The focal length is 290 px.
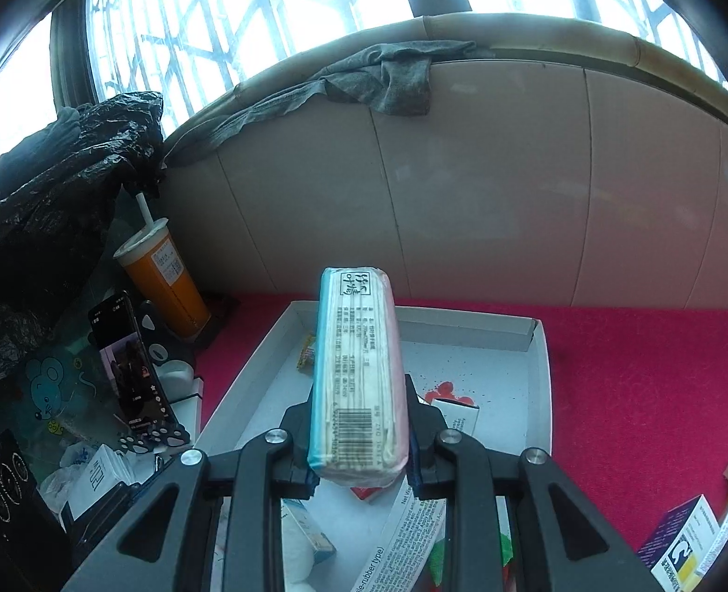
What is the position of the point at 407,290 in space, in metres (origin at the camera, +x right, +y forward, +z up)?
(0.051, 0.336, 0.007)

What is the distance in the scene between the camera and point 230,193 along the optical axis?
323mm

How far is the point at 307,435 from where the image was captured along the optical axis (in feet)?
0.263

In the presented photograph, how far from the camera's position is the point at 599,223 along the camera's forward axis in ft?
0.668

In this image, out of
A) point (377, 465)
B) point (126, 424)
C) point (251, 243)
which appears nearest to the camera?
point (377, 465)

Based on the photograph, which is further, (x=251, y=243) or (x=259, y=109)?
(x=251, y=243)

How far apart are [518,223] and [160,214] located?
50.6cm

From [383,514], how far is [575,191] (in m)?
0.309

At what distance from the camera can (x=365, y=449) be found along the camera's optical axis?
0.067 m

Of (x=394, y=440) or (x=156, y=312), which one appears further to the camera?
(x=156, y=312)

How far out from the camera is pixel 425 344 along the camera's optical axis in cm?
27.4

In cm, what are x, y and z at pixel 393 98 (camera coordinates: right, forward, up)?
(2.3, 18.6, 15.5)

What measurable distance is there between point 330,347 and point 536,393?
0.183 m

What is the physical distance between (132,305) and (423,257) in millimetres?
312

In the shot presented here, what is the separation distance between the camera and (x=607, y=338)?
8.53 inches

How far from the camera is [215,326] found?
359 mm

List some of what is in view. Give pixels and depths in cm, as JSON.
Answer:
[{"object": "tissue pack", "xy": [356, 374], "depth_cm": 8.1}, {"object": "leaflet", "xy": [402, 542], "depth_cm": 10.4}]

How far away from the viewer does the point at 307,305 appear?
305 millimetres
